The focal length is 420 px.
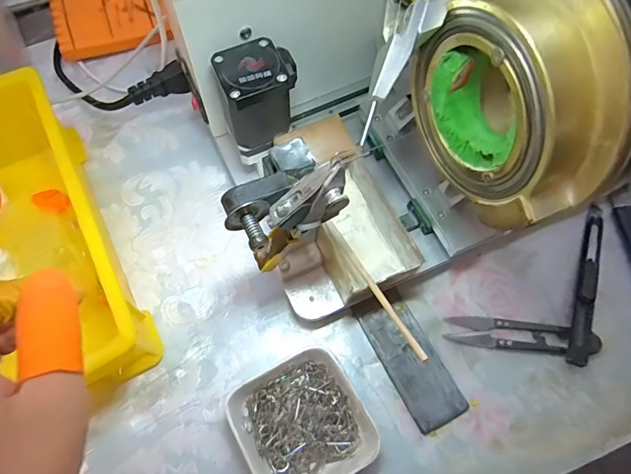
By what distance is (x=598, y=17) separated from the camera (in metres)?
0.164

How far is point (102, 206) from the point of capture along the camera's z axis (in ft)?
1.133

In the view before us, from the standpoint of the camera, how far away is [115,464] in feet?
0.868

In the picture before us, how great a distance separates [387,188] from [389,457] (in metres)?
0.196

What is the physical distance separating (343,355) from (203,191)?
179mm

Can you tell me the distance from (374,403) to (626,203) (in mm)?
256

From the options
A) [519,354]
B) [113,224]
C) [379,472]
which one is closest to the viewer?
[379,472]

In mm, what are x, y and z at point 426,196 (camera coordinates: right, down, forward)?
(78, -28, 317)

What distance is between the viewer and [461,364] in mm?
308

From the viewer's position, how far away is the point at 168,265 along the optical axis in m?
0.332

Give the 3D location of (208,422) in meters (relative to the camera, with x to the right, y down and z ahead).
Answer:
(-0.075, 0.129, 0.282)

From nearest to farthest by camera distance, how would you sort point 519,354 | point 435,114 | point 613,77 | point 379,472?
point 613,77 → point 435,114 → point 379,472 → point 519,354

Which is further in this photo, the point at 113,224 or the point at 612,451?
the point at 113,224

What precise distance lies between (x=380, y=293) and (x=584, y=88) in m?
0.144

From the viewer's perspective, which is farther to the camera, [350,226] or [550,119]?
[350,226]

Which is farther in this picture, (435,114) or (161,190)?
(161,190)

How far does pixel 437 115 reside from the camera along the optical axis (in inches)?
9.42

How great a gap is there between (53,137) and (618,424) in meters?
0.434

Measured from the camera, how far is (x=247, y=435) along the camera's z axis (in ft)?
0.870

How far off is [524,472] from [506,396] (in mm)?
47

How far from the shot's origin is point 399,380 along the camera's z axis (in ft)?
0.980

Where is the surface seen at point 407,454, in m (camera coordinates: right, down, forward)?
(0.060, 0.145, 0.281)

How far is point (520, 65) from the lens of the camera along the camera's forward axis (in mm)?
177
